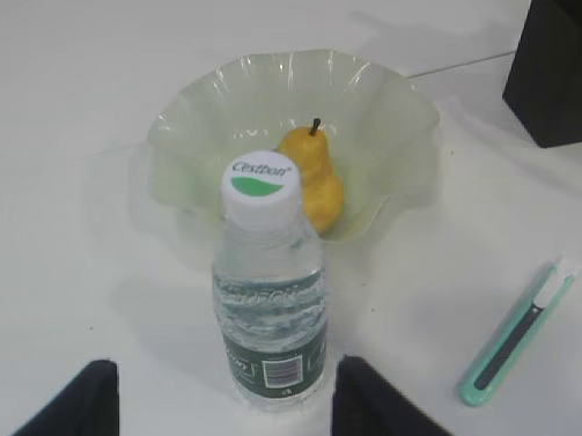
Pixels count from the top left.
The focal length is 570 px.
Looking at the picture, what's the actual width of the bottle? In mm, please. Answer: 53 millimeters.
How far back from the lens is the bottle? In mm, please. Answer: 256 millimeters.
